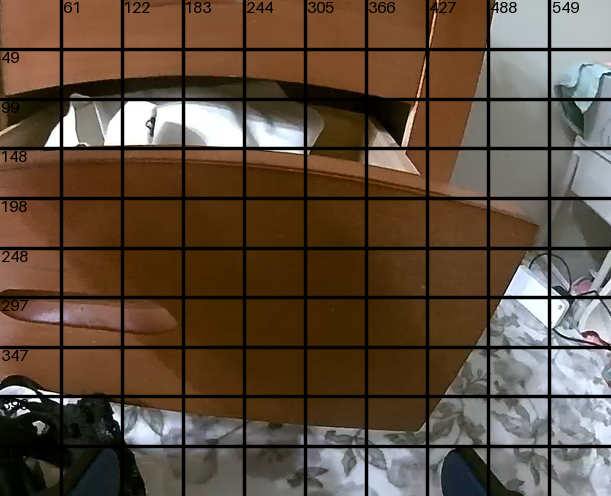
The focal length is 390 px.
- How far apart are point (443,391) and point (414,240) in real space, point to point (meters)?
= 0.096
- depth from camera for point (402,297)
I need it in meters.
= 0.154
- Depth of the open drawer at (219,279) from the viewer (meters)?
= 0.149
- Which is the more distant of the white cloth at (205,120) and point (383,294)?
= white cloth at (205,120)
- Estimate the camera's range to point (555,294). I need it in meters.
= 0.519
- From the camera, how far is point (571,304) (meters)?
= 0.549
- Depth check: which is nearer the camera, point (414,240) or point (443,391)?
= point (414,240)
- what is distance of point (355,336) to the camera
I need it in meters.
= 0.165
